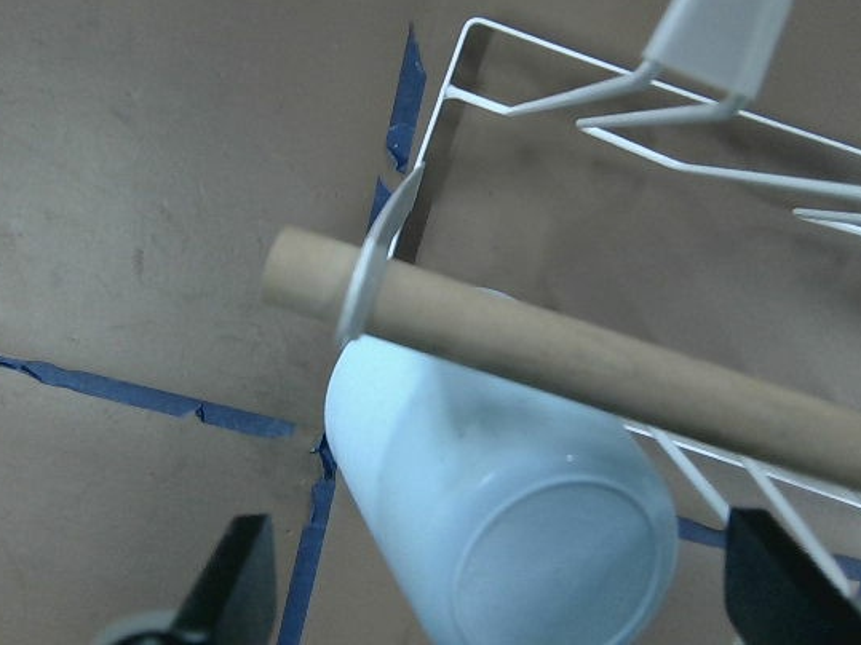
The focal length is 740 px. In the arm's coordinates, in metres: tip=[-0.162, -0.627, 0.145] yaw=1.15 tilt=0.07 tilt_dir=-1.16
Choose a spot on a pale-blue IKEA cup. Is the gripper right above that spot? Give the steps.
Pale-blue IKEA cup: pixel (470, 494)
Going straight down, the gripper lands at: (496, 534)
Error right in the image ~ -0.005 m
Error up in the image ~ 0.016 m
Image right, in the arm's axes = (cos(yaw), sin(yaw)) = (cos(1.15), sin(1.15)) = (0.408, 0.913)
Image up, in the arm's axes = (-sin(yaw), cos(yaw)) = (-0.913, 0.408)
Move = error right * image right + error up * image up = -0.005 * (0.408, 0.913) + 0.016 * (-0.913, 0.408) = (-0.017, 0.002) m
Target = tip + move = (-0.162, -0.627) + (-0.017, 0.002) = (-0.179, -0.625) m
Length of the move = sqrt((-0.017)**2 + 0.002**2) = 0.017 m
Lined up (within 0.02 m)? 0.017 < 0.02, so yes
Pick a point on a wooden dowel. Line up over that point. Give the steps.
Wooden dowel: pixel (646, 374)
Going straight down, the gripper lands at: (496, 534)
Error right in the image ~ 0.023 m
Error up in the image ~ 0.046 m
Image right, in the arm's axes = (cos(yaw), sin(yaw)) = (cos(1.15), sin(1.15)) = (0.408, 0.913)
Image up, in the arm's axes = (-sin(yaw), cos(yaw)) = (-0.913, 0.408)
Move = error right * image right + error up * image up = 0.023 * (0.408, 0.913) + 0.046 * (-0.913, 0.408) = (-0.033, 0.040) m
Target = tip + move = (-0.162, -0.627) + (-0.033, 0.040) = (-0.195, -0.587) m
Length of the move = sqrt((-0.033)**2 + 0.040**2) = 0.052 m
Lined up before the move (within 0.02 m)? 0.052 >= 0.02, so no
